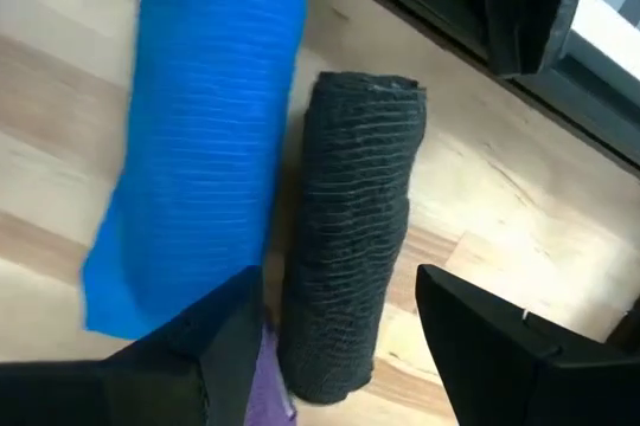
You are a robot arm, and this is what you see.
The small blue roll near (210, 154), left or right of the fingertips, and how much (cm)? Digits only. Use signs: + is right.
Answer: -3.7
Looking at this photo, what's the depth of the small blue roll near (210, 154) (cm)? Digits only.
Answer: 10.0
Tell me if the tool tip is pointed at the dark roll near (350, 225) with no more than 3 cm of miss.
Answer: Yes.
